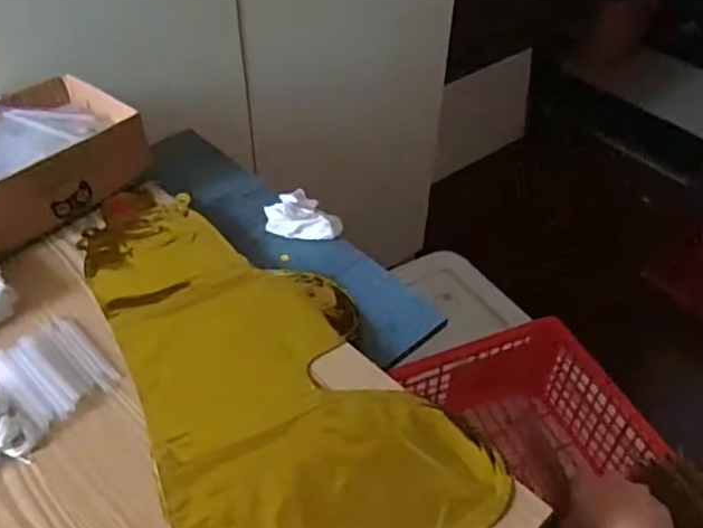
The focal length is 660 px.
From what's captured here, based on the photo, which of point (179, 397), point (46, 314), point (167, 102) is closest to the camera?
point (179, 397)

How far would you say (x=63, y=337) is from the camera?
0.525m

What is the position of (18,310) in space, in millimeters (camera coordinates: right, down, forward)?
(-276, 39, 546)

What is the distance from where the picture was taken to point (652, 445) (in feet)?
2.587

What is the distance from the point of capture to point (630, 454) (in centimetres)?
80.1

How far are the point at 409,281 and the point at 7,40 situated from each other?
71.8cm

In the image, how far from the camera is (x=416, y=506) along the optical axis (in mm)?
424

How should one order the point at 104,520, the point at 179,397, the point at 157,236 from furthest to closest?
the point at 157,236, the point at 179,397, the point at 104,520

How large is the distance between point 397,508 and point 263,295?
0.234 metres

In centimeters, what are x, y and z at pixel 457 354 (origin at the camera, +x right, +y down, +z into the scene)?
(14.5, 12.3, 89.9)

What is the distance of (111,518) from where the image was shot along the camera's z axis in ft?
1.377

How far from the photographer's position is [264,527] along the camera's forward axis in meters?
0.414

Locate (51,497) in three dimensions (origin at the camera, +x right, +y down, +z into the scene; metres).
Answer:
(-0.198, 0.154, 0.431)

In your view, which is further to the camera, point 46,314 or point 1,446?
point 46,314

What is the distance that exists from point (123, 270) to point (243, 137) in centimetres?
56.1

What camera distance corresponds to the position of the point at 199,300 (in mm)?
573

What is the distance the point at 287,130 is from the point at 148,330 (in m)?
0.654

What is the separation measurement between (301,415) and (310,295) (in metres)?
0.135

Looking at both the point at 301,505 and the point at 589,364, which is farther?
the point at 589,364

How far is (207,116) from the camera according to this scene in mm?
1086

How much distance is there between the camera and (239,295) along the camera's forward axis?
0.584 metres

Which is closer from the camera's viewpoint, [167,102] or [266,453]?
[266,453]

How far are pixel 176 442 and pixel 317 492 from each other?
0.107 meters
